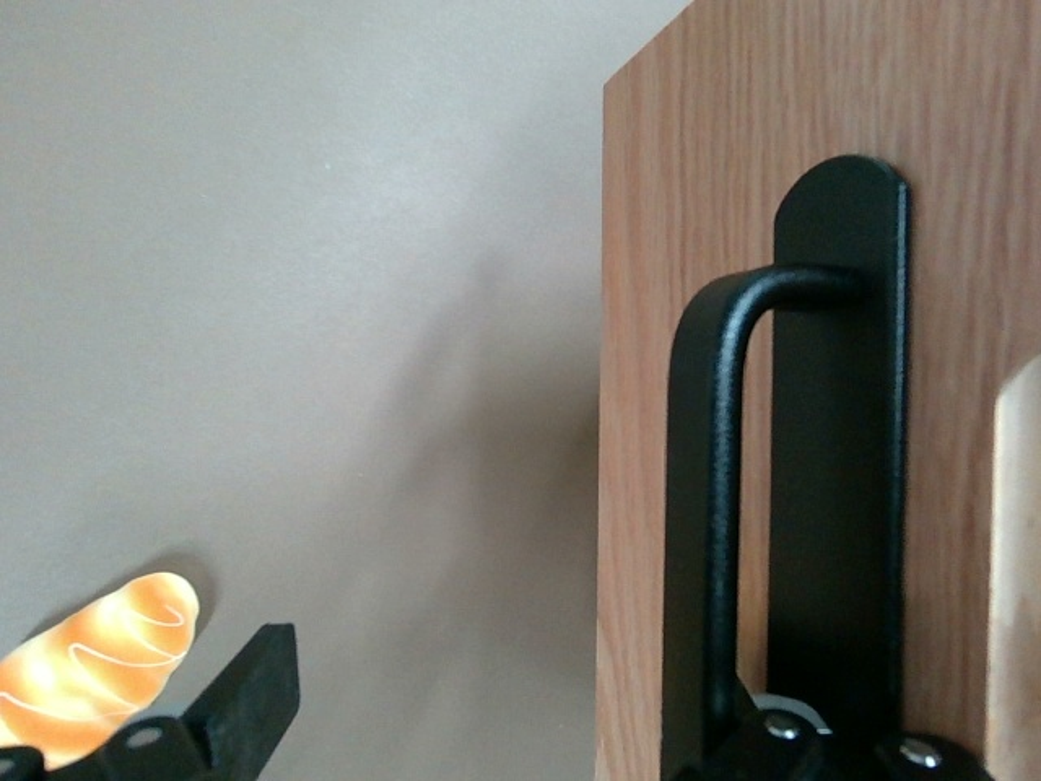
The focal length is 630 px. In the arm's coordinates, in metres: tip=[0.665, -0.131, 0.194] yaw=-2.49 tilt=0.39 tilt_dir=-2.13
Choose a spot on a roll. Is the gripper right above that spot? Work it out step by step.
Roll: pixel (98, 659)
Where the gripper would land: (374, 486)
Offset right in the picture ≈ -0.126 m
Offset up in the picture ≈ -0.066 m
Picture right, in the arm's axes = (cos(yaw), sin(yaw)) = (cos(-2.49), sin(-2.49)) = (-0.795, -0.606)
Picture up, in the arm's axes = (-sin(yaw), cos(yaw)) = (0.606, -0.795)
Move = offset right × picture right + offset up × picture up = -0.126 × (-0.795, -0.606) + (-0.066) × (0.606, -0.795) = (0.060, 0.129) m
New position = tip + move = (0.665, -0.131) + (0.060, 0.129) = (0.725, -0.002) m
Distance to move = √(0.060² + 0.129²) = 0.142 m
Lined up (within 0.02 m)? 0.142 ≥ 0.02, so no
